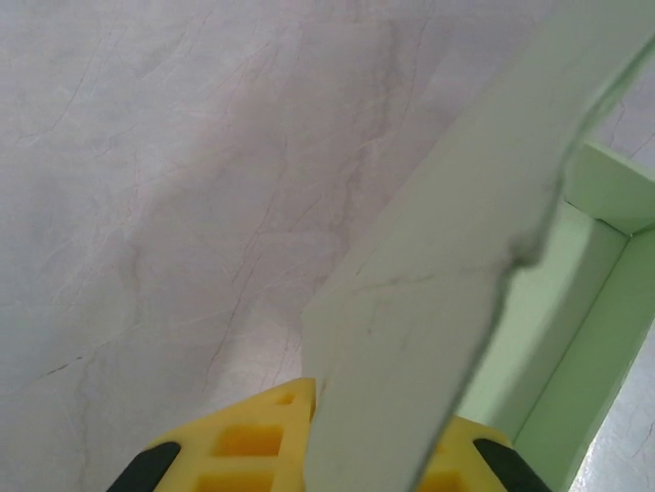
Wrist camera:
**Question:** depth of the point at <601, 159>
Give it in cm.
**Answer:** Close to 19.7 centimetres.

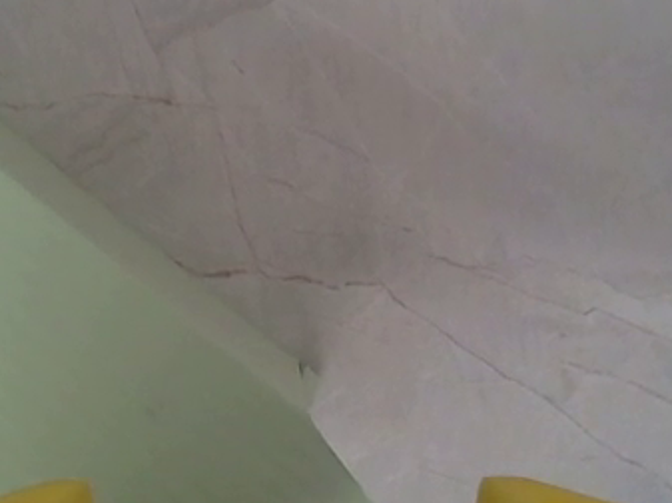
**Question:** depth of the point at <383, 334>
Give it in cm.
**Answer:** Close to 23.1 centimetres.

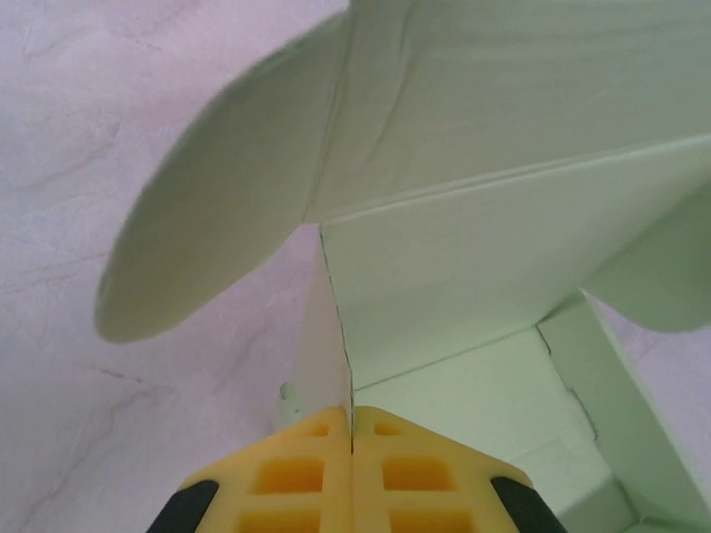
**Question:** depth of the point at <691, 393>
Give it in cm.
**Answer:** Close to 24.2 centimetres.

